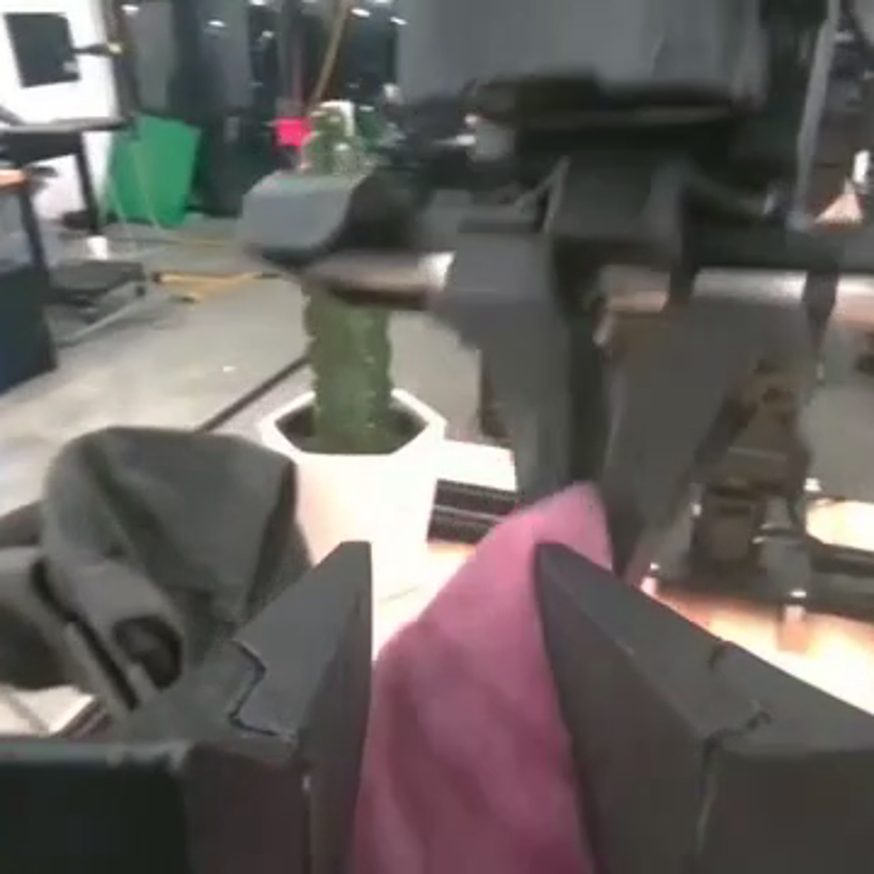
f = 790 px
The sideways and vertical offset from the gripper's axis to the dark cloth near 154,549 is 15.2 centimeters left and 16.9 centimeters down.
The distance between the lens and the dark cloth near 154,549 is 48.0 centimeters.
